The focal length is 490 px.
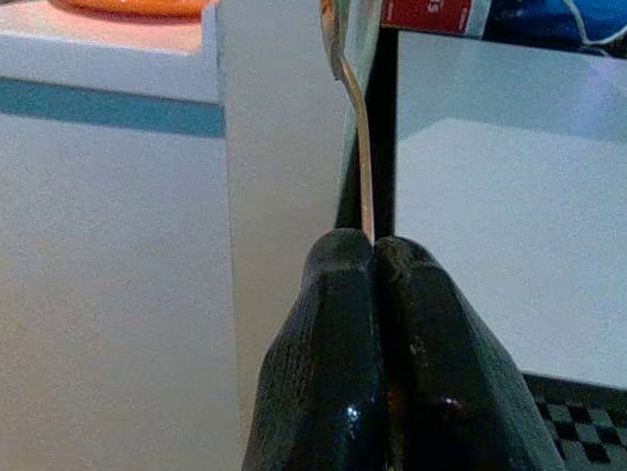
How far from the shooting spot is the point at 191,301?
0.492 m

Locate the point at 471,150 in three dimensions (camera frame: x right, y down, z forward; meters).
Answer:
(0.138, -0.074, 0.414)

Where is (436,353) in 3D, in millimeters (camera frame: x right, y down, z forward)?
(16, 15, 61)

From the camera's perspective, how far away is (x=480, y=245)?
301mm

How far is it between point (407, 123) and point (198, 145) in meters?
0.196

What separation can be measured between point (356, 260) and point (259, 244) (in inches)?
13.59

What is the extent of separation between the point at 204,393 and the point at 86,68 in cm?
38.7

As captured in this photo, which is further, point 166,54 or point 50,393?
point 50,393

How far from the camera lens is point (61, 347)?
23.12 inches

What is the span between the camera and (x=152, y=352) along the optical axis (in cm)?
55.5

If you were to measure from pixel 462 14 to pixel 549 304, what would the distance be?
2.160 ft

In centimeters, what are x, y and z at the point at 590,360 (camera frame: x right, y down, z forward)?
(13.4, 6.0, 23.0)

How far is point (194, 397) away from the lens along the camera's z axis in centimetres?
59.3

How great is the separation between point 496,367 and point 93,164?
0.417 metres

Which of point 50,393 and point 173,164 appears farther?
point 50,393

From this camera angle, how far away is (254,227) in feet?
1.352

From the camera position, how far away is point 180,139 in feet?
1.242

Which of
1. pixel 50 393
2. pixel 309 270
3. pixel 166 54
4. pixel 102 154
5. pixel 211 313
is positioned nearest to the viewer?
pixel 309 270

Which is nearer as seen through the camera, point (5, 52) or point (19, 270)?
point (5, 52)

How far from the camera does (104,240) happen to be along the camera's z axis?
46.7cm

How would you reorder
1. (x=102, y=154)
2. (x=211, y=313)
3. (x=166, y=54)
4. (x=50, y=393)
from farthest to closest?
(x=50, y=393), (x=211, y=313), (x=102, y=154), (x=166, y=54)

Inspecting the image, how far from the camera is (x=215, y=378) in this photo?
56.1 cm

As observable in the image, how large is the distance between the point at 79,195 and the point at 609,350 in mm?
420
